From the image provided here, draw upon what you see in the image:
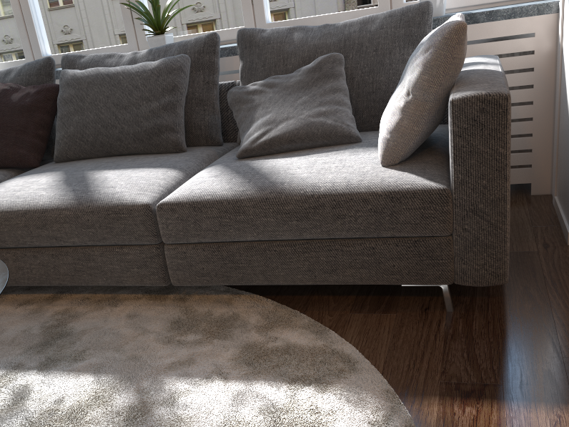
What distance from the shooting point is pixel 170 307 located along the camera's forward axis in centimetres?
223

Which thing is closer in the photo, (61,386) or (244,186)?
(61,386)

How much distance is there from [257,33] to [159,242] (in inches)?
43.8

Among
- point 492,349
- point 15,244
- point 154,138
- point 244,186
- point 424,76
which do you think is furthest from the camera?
point 154,138

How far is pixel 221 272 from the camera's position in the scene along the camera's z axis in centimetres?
210

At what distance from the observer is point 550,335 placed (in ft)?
5.77

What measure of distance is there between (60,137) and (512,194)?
2088 mm

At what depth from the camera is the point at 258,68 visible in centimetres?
274

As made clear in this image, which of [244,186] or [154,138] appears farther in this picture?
[154,138]

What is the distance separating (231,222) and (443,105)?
29.7 inches

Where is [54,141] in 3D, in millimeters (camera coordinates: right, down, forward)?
(-1127, -350, 3103)

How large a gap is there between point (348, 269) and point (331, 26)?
3.92 feet

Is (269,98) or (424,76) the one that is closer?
(424,76)

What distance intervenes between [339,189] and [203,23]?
59927mm

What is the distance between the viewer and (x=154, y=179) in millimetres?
2335

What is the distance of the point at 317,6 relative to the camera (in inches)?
2203

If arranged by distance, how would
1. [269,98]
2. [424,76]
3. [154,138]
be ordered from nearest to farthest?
1. [424,76]
2. [269,98]
3. [154,138]

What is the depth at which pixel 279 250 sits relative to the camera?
2.03 metres

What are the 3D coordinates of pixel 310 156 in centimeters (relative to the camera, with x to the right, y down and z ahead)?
(9, -20, 227)

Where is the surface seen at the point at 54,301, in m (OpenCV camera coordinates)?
(-0.90, 0.34, 2.42)

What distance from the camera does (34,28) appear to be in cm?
369

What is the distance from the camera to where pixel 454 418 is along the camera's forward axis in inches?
57.2

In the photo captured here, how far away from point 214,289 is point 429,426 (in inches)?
43.4
